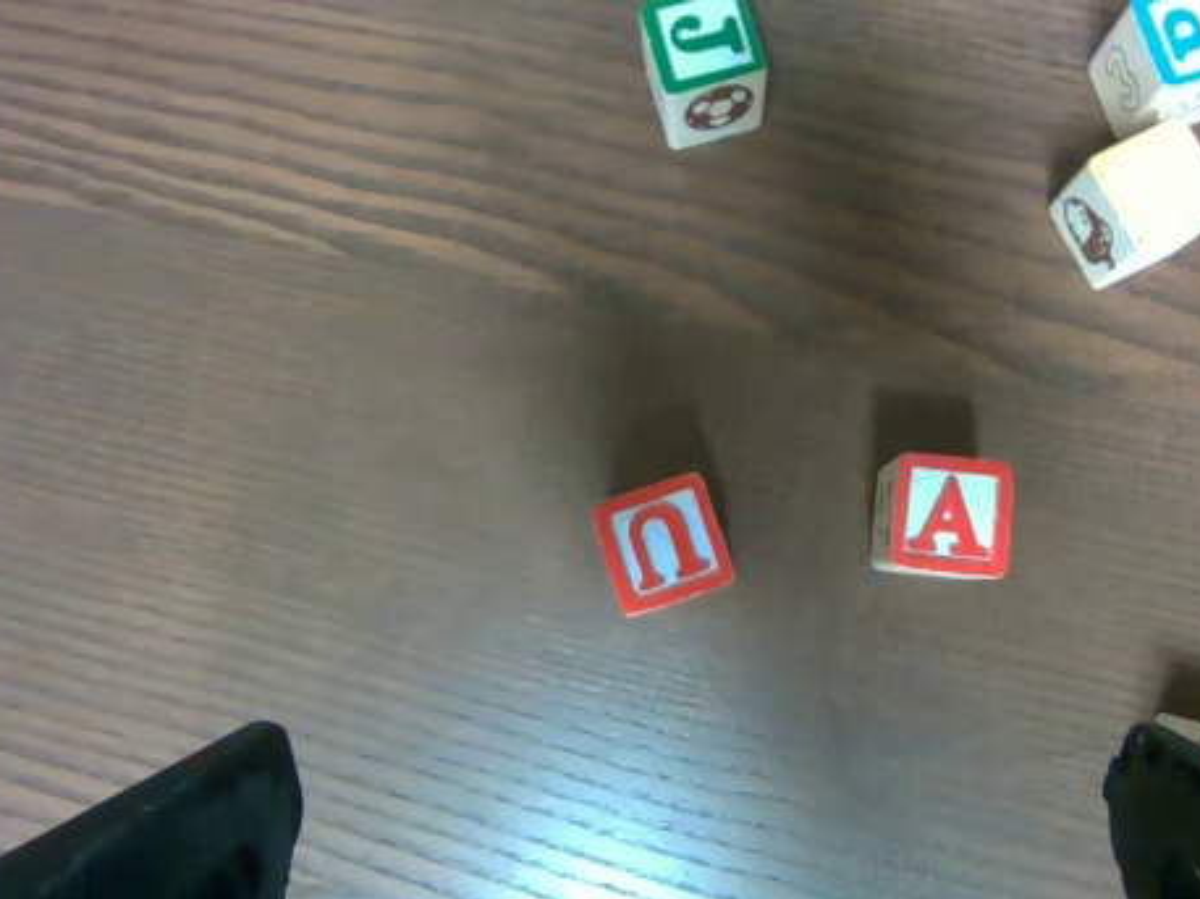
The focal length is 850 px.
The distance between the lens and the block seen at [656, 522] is 21.8 centimetres.
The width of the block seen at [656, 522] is 3.1 centimetres.
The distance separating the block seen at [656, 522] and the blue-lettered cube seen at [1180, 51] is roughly 19.4 centimetres.
